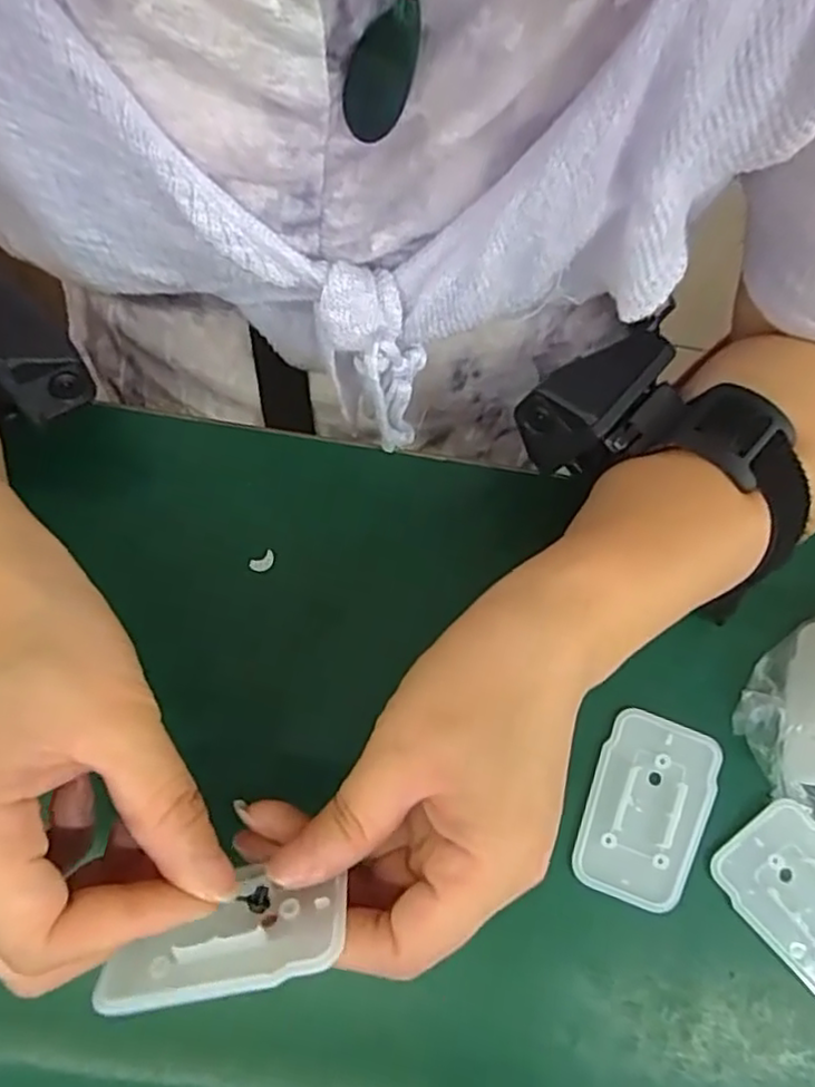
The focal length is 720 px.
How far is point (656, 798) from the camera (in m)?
0.269
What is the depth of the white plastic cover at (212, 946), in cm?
19.7
